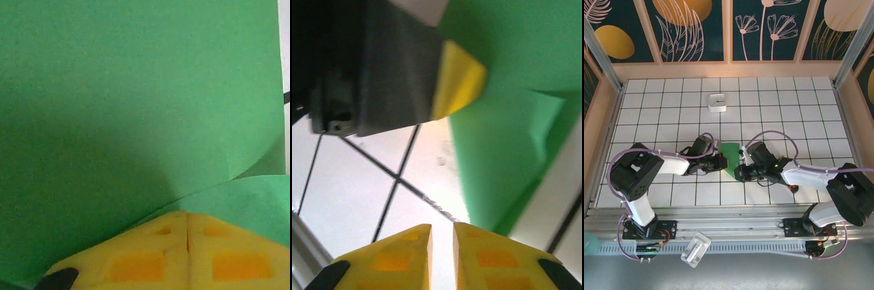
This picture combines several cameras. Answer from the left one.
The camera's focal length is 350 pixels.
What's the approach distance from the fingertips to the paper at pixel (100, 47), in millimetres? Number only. 6
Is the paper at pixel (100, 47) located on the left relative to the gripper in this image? Yes.
